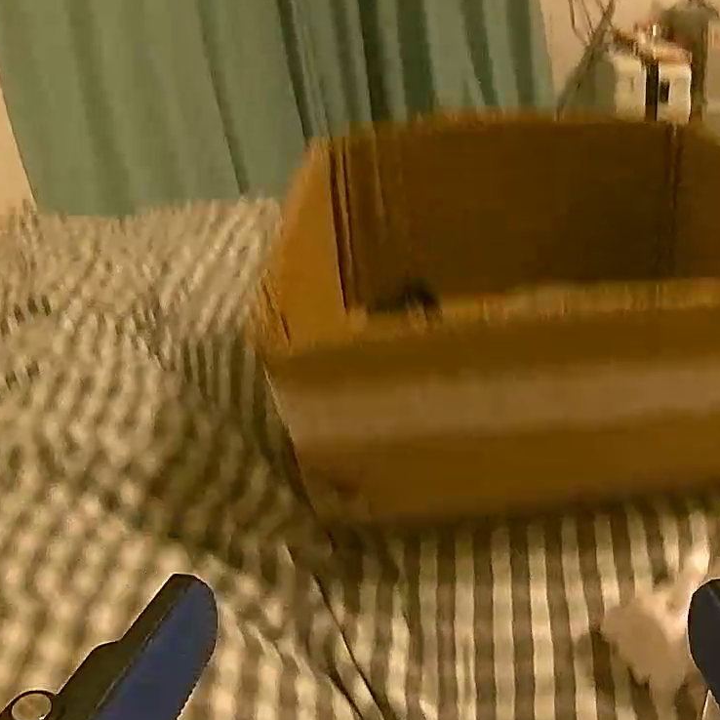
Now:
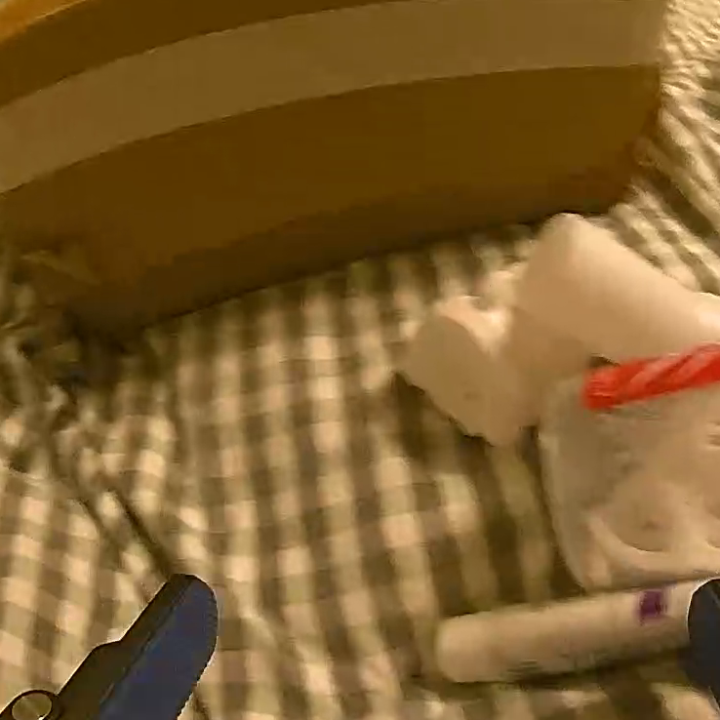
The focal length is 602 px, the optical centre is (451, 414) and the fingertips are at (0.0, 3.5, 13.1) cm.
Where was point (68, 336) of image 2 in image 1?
[324, 537]
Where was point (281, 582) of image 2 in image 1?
out of view
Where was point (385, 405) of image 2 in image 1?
[585, 650]
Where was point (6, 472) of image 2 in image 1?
[279, 655]
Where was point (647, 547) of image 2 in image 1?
out of view
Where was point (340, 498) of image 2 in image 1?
[546, 714]
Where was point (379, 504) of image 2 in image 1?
out of view
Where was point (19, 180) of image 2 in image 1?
[327, 444]
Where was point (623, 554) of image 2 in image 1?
out of view
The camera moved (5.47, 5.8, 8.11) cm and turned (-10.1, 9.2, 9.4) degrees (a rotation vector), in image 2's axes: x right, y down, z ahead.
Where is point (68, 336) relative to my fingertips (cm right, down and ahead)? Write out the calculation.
Same point in image 1: (324, 537)
Lens distortion: too large to triangulate
Estimated depth ≈ 21.2 cm
Right of the camera ≈ -15.9 cm
Down from the camera ≈ -3.2 cm
Offset = (right, down, depth) − fingertips = (-15.9, -3.2, 21.2) − (0.0, 3.5, 13.1) = (-15.9, -6.7, 8.1) cm
Between the fingers? no
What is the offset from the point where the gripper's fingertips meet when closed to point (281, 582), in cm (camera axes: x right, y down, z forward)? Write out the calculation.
Same point in image 1: out of view, so can't triangulate
Estimated depth ≈ 17.9 cm
Right of the camera ≈ -5.4 cm
Down from the camera ≈ 5.3 cm
Offset = (right, down, depth) − fingertips = (-5.4, 5.3, 17.9) − (0.0, 3.5, 13.1) = (-5.4, 1.8, 4.8) cm
Between the fingers? no
